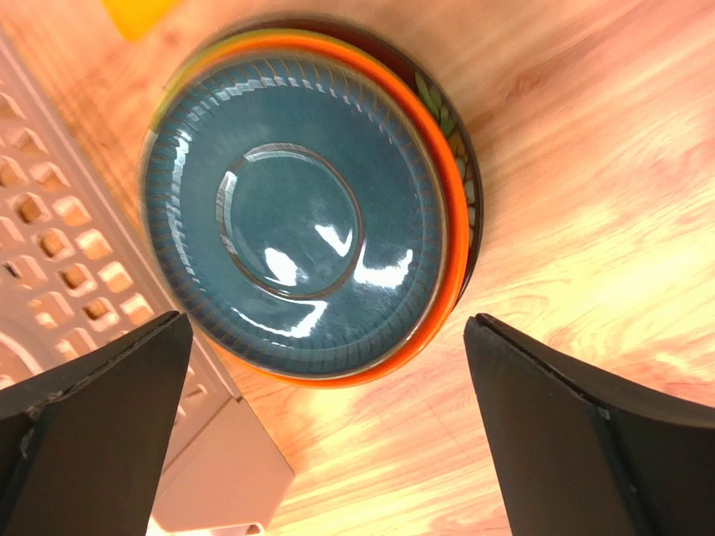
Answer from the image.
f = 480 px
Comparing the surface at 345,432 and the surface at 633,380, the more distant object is the surface at 345,432.
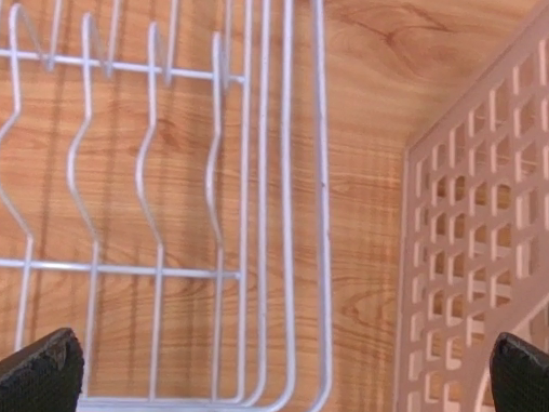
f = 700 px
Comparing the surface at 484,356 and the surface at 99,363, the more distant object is the surface at 99,363.
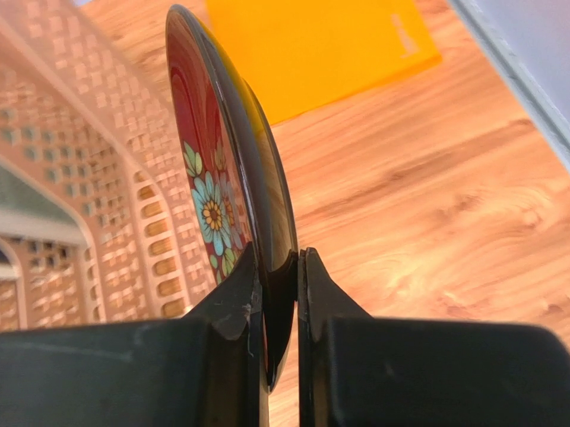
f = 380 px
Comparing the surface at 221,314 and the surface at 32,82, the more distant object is the surface at 32,82.
